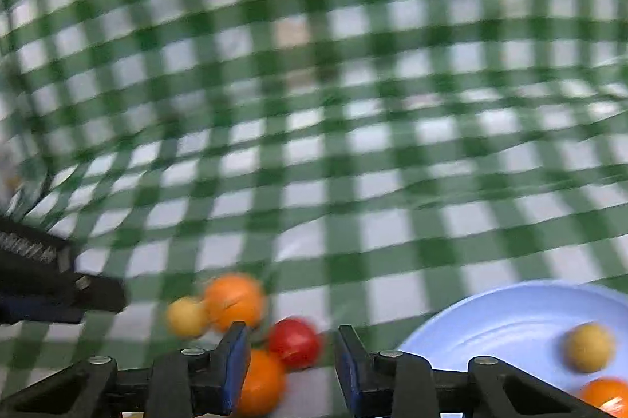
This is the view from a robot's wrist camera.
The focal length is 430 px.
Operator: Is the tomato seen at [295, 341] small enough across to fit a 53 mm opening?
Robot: Yes
